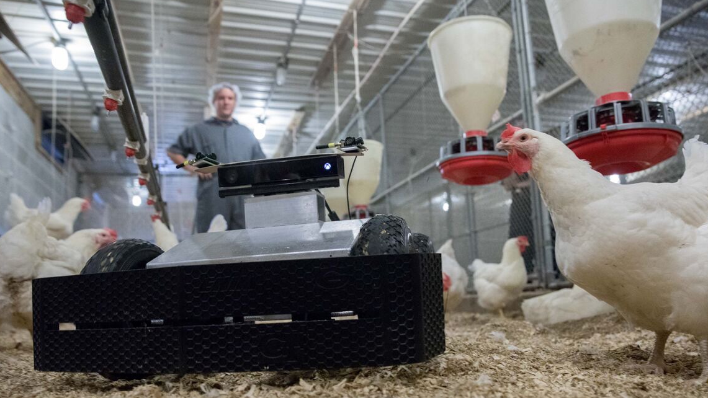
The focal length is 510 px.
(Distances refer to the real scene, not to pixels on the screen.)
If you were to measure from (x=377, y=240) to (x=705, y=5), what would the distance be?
2410mm

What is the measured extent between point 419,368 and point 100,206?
11437mm

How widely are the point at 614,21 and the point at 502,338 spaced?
1.47 meters

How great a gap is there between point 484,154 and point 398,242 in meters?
1.50

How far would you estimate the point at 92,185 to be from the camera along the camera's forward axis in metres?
12.1

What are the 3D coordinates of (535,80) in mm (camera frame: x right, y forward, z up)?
(1334, 3727, 869)

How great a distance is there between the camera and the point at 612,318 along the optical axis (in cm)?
282

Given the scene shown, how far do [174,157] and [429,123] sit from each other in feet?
9.98

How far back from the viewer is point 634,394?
121 centimetres

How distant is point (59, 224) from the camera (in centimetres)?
500

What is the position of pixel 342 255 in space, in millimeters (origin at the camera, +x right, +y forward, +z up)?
(-30, 1334, -149)

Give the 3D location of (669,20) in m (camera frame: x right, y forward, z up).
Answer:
(1.78, 2.84, 1.00)

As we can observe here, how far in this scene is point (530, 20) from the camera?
4.11 m

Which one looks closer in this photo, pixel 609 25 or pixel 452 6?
pixel 609 25

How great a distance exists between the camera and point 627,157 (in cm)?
198

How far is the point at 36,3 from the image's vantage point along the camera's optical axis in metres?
5.35

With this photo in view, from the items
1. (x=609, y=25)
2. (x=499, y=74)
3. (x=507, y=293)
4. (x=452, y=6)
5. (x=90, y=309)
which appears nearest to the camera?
(x=90, y=309)

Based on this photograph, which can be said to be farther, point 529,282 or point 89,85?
point 89,85

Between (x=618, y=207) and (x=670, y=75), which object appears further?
(x=670, y=75)

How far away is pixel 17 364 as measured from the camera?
6.53ft

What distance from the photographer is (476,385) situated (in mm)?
1230

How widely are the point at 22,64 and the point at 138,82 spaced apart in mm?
1427

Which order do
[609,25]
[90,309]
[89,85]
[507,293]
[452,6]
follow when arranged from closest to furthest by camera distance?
[90,309] → [609,25] → [507,293] → [452,6] → [89,85]
